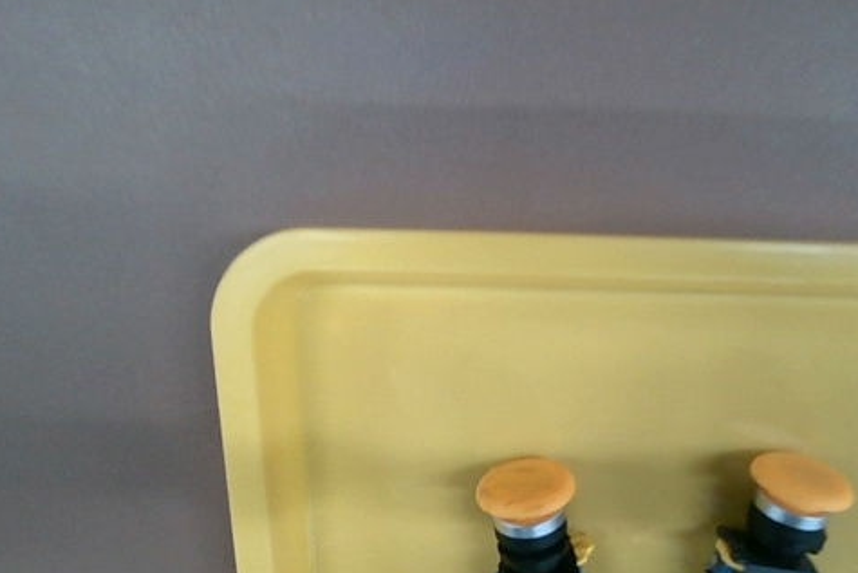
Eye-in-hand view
> Is the yellow-orange cap located at <521, 492>'s width bigger than 0.082 meters?
[a] No
[b] Yes
[a]
> Say the depth of the yellow-orange cap located at <521, 492>.
[a] 0.478 meters
[b] 0.156 meters
[c] 0.090 meters
[d] 0.274 meters
[d]
